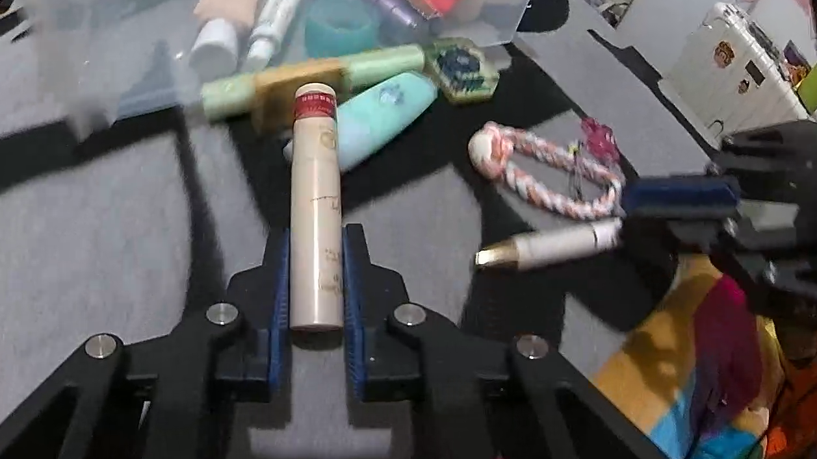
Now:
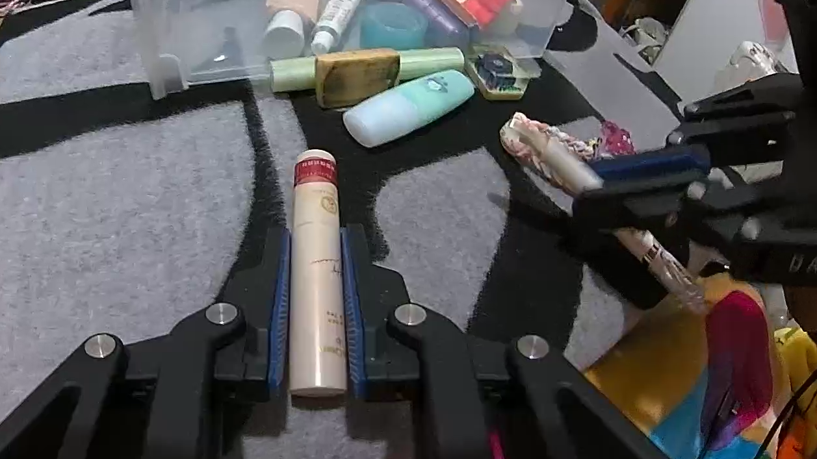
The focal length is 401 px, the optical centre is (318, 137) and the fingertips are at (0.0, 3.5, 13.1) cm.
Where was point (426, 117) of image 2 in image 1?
[381, 138]
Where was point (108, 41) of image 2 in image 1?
[32, 69]
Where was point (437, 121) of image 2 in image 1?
[394, 141]
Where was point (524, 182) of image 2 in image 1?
[498, 206]
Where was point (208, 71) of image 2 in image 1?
[137, 97]
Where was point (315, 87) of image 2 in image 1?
[254, 111]
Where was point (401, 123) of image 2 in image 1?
[351, 149]
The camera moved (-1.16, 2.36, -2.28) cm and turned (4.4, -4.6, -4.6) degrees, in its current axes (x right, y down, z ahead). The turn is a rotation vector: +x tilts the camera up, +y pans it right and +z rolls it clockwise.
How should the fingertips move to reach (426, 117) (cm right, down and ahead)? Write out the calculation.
Same point in image 1: (381, 138)
Lens distortion: small
Corrected for the turn = (381, 138) rotated by (-4.4, 4.6, 4.6) degrees = (413, 176)
Parallax in y = 176 − 117 = 59 px
Pixels from centre = 176 − 137 = 39 px
Depth = (focal length × move down − pixels from centre × move ahead) ÷ parallax = (401 × 2.36 − 39 × (-2.28)) ÷ 59 = (946.36 − (-88.92)) ÷ 59 = 1035.28 ÷ 59 = 17.5 cm
Right of the camera = (x − centre x) × depth ÷ focal length = (426 − 318) × 17.5 ÷ 401 = 4.7 cm
Down from the camera = (y − centre y) × depth ÷ focal length = (117 − 137) × 17.5 ÷ 401 = -0.9 cm
Offset = (right, down, depth) − fingertips = (4.7, -0.9, 17.5) − (0.0, 3.5, 13.1) = (4.7, -4.4, 4.4) cm
Is that point where the fingertips would close? no
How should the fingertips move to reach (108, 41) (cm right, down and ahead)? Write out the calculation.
Same point in image 1: (32, 69)
Lens distortion: too large to triangulate
Depth ≈ 21.1 cm
Right of the camera ≈ -12.6 cm
Down from the camera ≈ -5.8 cm
Offset = (right, down, depth) − fingertips = (-12.6, -5.8, 21.1) − (0.0, 3.5, 13.1) = (-12.6, -9.3, 8.0) cm
Is that point where the fingertips would close? no
